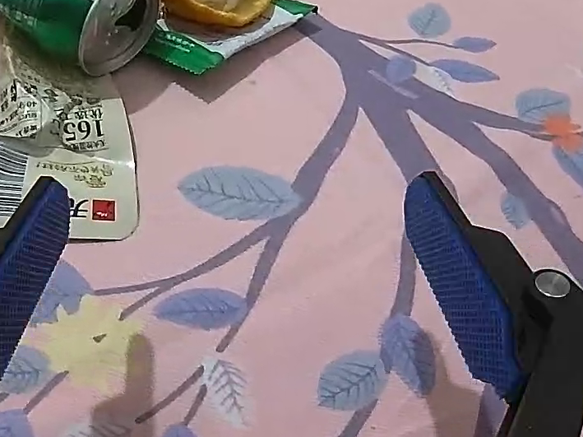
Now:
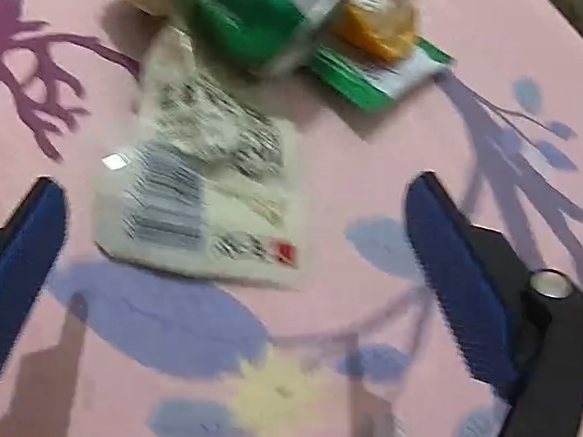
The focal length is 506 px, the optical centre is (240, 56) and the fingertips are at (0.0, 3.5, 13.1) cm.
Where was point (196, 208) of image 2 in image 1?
[17, 181]
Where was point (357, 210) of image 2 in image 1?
[193, 164]
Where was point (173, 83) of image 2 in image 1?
[6, 88]
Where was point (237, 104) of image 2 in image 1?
[63, 93]
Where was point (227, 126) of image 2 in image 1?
[45, 109]
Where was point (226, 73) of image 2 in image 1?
[60, 72]
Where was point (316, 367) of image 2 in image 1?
[133, 312]
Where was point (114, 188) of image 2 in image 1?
out of view
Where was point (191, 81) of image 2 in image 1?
[14, 82]
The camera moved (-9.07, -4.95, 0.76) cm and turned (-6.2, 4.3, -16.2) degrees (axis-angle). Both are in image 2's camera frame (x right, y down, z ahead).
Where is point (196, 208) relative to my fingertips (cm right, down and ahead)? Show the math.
Same point in image 1: (17, 181)
Lens distortion: too large to triangulate
Depth by eye ≈ 16.3 cm
Right of the camera ≈ -1.5 cm
Down from the camera ≈ 5.1 cm
Offset = (right, down, depth) - fingertips = (-1.5, 5.1, 16.3) - (0.0, 3.5, 13.1) = (-1.5, 1.6, 3.2) cm
Is that point where the fingertips would close? no
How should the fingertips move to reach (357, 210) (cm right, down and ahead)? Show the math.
Same point in image 1: (193, 164)
Lens distortion: small
With the camera's turn undone = (193, 164) rotated by (6.2, -4.3, 16.2) degrees = (135, 87)
Parallax in x = 135 - 357 = -222 px
Pixels from centre = 135 - 240 = -105 px
Depth = (focal length · move right - pixels from centre · move ahead) / parallax = (506 · (-9.07) - (-105) · 0.76) / (-222) = (-4589.42 - (-79.8)) / (-222) = -4509.62 / (-222) = 20.3 cm
Right of the camera ≈ 4.9 cm
Down from the camera ≈ 6.5 cm
Offset = (right, down, depth) - fingertips = (4.9, 6.5, 20.3) - (0.0, 3.5, 13.1) = (4.9, 3.0, 7.2) cm
Is that point where the fingertips would close? no
